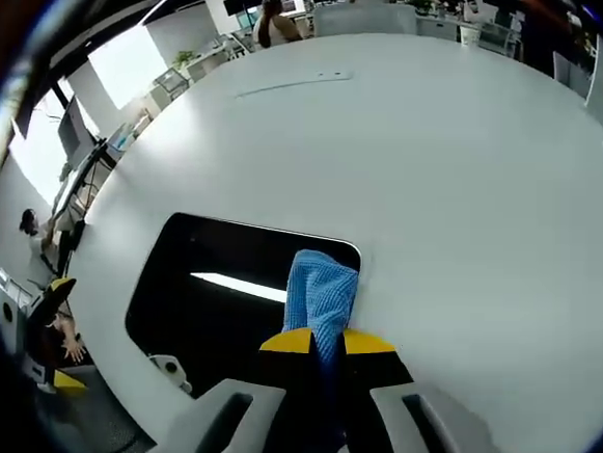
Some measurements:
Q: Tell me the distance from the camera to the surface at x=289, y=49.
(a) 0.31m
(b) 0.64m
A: (b)
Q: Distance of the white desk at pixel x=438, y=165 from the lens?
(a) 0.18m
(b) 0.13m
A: (a)
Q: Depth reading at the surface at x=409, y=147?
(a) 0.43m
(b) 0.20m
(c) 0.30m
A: (b)
